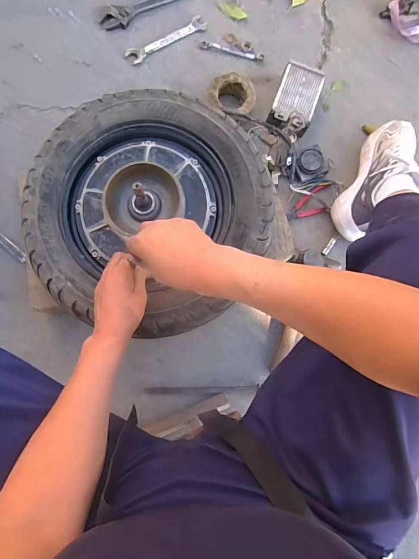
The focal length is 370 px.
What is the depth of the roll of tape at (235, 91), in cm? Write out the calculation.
Edges: (207, 94), (256, 94)
Real size across the view ~ 10.0 cm
Size in the image = 256 - 207 = 49 px
Distance from the camera = focal length * real size / size in the image = 370 * 10.0 / 49 = 75.5 cm
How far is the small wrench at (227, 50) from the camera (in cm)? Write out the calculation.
Edges: (199, 43), (263, 58)
Real size across the view ~ 14.2 cm
Size in the image = sqrt((263 - 199)**2 + (58 - 43)**2) = 66 px
Distance from the camera = focal length * real size / size in the image = 370 * 14.2 / 66 = 79.6 cm
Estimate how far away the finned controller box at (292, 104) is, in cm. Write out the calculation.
Edges: (304, 64), (281, 128)
Real size across the view ~ 13.8 cm
Size in the image = sqrt((304 - 281)**2 + (128 - 64)**2) = 68 px
Distance from the camera = focal length * real size / size in the image = 370 * 13.8 / 68 = 75.1 cm
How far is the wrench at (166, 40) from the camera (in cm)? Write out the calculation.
Edges: (126, 58), (203, 20)
Real size across the view ~ 18.4 cm
Size in the image = sqrt((203 - 126)**2 + (58 - 20)**2) = 86 px
Distance from the camera = focal length * real size / size in the image = 370 * 18.4 / 86 = 79.2 cm
